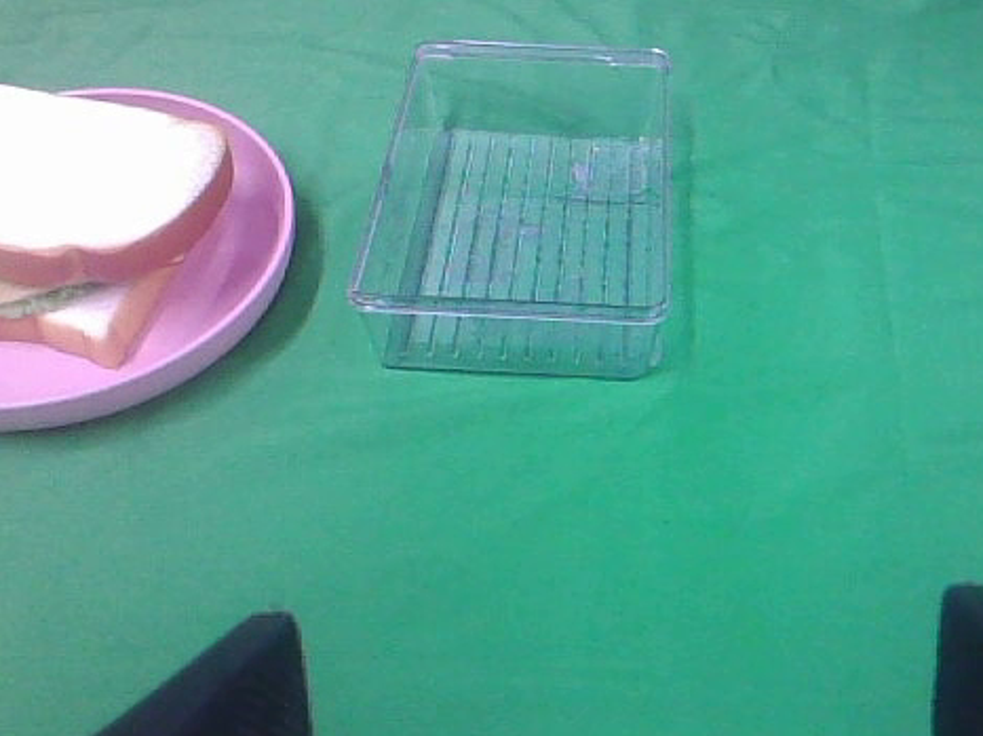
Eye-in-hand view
Based on this wrist cam shot, is the bread slice seen at x=53, y=188 left of where the TCP is now?
1: No 2: Yes
-> 2
How far away along the pointing direction is the bread slice seen at x=53, y=188 from the gripper fingertips?
1: 55.8 inches 2: 35.2 inches 3: 22.2 inches 4: 14.0 inches
-> 4
